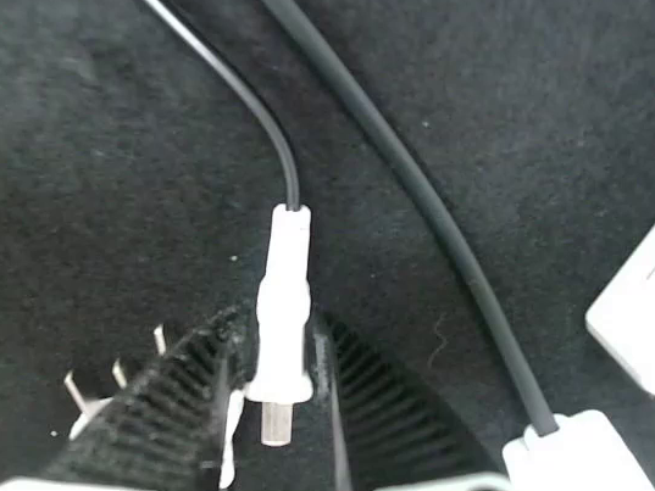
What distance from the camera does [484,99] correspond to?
111 millimetres

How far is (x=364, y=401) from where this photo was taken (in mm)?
100

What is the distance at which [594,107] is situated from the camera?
4.40 inches

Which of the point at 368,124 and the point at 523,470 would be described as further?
the point at 523,470

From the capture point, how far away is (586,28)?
0.348 ft

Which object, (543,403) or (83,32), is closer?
(83,32)

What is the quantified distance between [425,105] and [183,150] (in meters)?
0.051

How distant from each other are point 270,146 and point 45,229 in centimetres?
5.5

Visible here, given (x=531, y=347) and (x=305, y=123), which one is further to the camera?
(x=531, y=347)

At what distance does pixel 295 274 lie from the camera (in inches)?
4.64

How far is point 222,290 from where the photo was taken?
5.11 inches

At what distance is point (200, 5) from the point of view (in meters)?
0.105

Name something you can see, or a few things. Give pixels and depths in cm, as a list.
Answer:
- slim white plug [283, 286]: 11.7 cm

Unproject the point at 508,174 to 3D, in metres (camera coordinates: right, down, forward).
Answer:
(0.038, -0.015, 0.118)

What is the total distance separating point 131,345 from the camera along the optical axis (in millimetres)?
136

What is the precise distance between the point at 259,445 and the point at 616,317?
93 millimetres

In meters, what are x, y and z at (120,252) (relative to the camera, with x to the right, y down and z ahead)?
(-0.048, 0.002, 0.126)

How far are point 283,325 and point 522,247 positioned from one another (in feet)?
0.182
